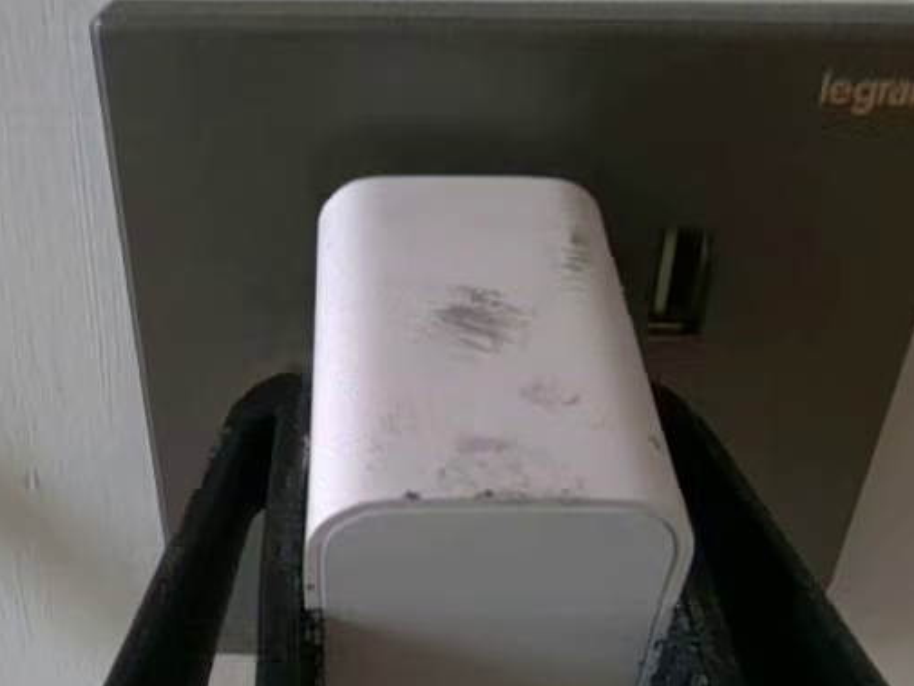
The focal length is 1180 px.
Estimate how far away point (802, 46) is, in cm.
11.1
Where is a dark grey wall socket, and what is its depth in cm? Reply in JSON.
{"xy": [764, 125], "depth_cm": 11.6}
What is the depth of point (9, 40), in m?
0.125
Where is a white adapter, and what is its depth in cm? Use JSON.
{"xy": [498, 547], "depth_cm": 9.0}
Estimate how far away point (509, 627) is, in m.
0.096
